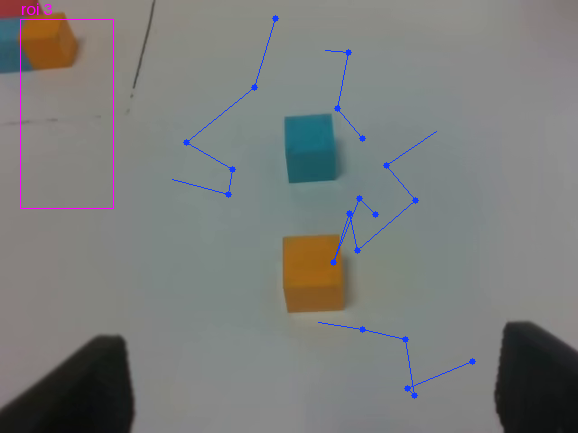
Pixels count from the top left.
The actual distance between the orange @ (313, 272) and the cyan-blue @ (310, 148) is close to 0.115 m.
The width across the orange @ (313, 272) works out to 0.041 m.
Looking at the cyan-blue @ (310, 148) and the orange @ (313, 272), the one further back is the cyan-blue.
